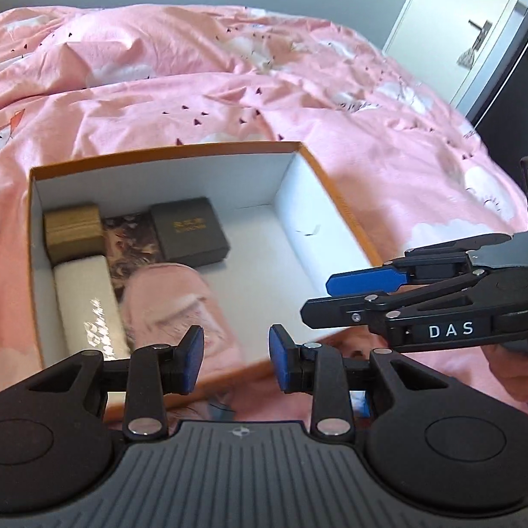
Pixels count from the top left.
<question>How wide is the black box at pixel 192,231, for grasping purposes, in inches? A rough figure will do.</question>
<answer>about 3 in</answer>
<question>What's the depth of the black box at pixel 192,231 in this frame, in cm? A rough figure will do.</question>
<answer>about 34 cm</answer>
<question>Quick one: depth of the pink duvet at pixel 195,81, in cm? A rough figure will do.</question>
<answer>about 52 cm</answer>
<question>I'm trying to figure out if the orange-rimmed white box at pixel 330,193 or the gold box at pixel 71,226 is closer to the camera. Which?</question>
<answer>the gold box</answer>
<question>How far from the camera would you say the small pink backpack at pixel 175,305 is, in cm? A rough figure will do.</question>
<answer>about 26 cm</answer>
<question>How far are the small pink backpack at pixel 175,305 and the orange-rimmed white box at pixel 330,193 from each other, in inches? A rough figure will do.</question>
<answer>about 8 in</answer>
